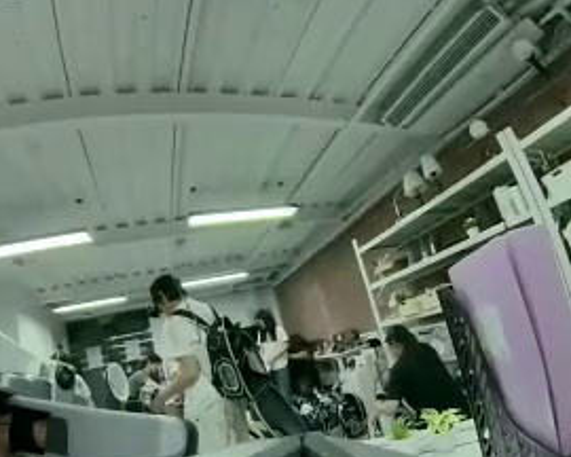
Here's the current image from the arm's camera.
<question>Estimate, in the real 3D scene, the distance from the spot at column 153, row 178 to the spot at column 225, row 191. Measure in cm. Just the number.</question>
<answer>88.8</answer>
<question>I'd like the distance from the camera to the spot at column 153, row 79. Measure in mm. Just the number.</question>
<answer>2098</answer>
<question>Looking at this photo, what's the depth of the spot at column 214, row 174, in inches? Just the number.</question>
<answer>133.9</answer>
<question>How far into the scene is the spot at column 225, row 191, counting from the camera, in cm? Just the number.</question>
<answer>378.2</answer>
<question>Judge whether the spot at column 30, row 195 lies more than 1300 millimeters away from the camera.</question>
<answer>Yes</answer>
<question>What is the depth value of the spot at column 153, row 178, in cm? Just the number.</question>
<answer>315.4</answer>
